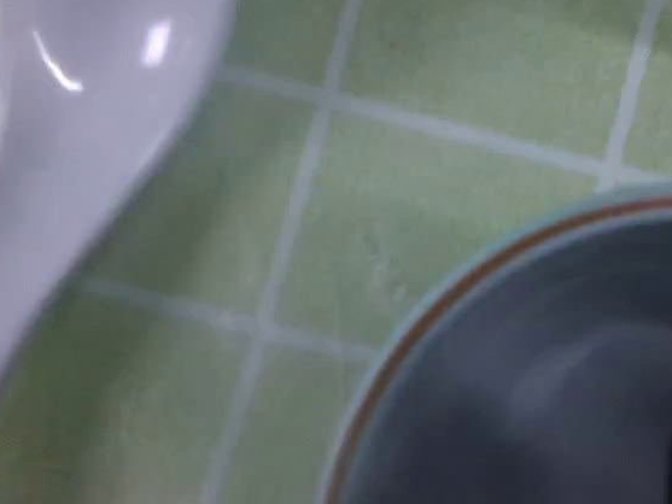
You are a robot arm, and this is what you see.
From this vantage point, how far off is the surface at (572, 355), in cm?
That's 14.2 cm.
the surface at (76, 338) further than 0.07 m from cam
Yes
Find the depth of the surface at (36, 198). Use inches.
6.8 in or so.
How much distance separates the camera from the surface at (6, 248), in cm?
Estimated at 17.6 cm.
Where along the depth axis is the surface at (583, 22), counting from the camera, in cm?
It's about 16.9 cm away.
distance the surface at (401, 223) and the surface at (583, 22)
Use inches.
Straight line: 1.7 in.
